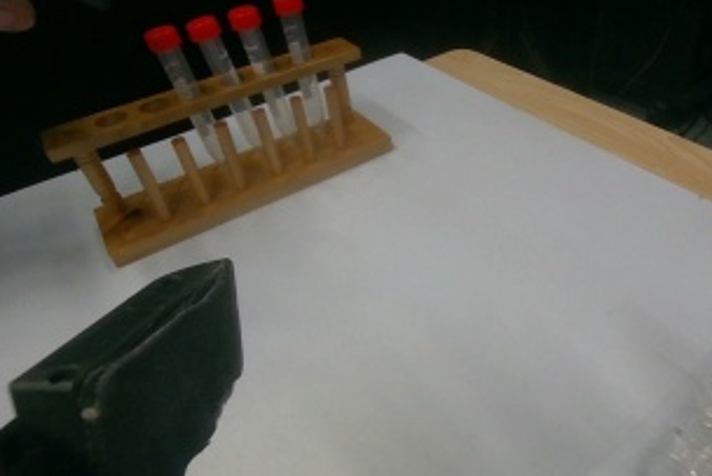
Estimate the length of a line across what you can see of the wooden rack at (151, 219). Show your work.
True size ~ 21.2 cm
Opposite edges: (97, 193), (349, 104)
Apparent size = sqrt((349 - 97)**2 + (193 - 104)**2) = 267 px
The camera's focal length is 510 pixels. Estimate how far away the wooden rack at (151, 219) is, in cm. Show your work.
Distance = focal length * true size / apparent size = 510 * 21.2 / 267 = 40.5 cm
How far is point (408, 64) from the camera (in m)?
0.600
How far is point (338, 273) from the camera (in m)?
0.353
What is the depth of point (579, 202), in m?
0.390
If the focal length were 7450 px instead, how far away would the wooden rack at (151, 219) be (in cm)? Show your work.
Distance = focal length * true size / apparent size = 7450 * 21.2 / 267 = 591.5 cm
